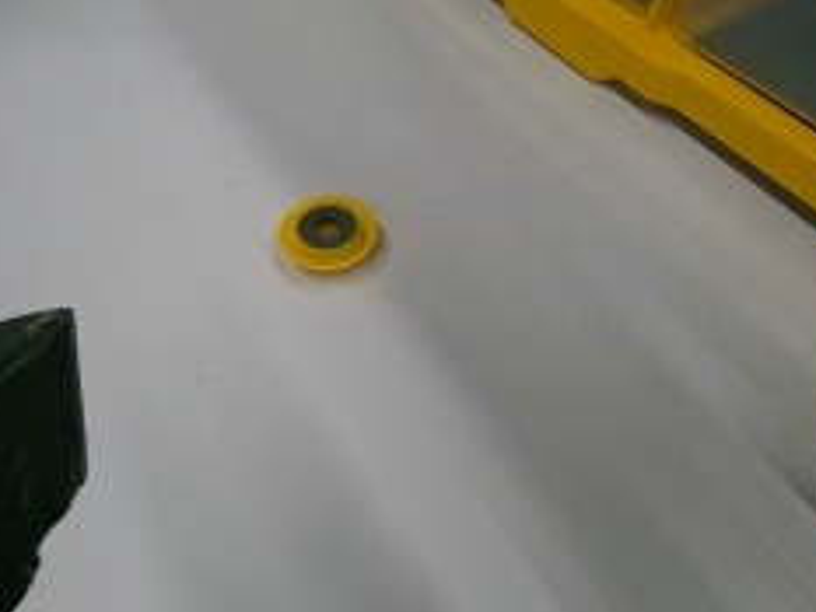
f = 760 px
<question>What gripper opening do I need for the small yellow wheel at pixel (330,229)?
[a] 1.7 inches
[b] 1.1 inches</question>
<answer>[b]</answer>
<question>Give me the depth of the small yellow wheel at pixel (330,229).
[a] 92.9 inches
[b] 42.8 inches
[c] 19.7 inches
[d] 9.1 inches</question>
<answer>[d]</answer>
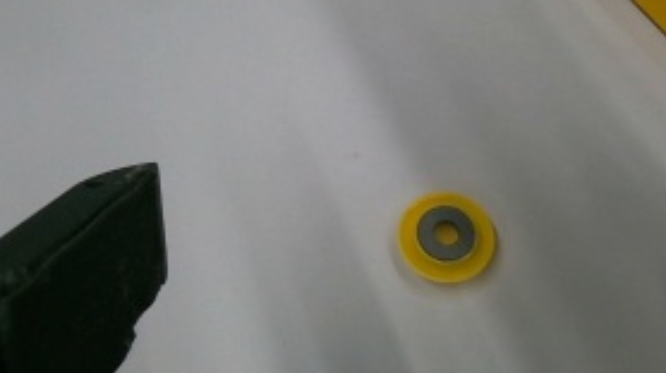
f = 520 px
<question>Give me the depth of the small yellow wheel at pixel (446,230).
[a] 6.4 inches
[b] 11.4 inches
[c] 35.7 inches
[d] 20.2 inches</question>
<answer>[a]</answer>
